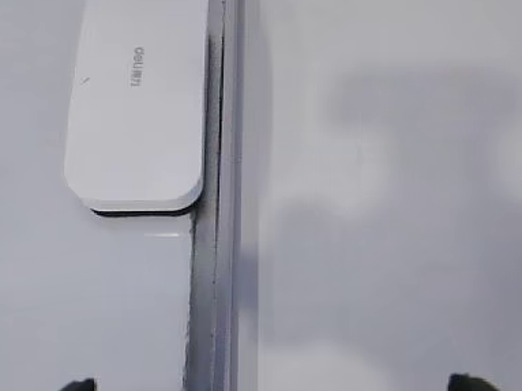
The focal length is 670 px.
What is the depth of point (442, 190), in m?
0.329
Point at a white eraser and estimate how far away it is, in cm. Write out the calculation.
Location: (136, 105)
Endpoints: (72, 93), (205, 97)
Span in pixels = √((205 − 72)² + (97 − 93)²) = 133 px
Actual span ≈ 6.2 cm
Distance from the camera = focal length × actual span / span in pixels = 670 × 6.2 / 133 = 31.2 cm
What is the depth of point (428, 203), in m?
0.327
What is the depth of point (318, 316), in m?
0.303
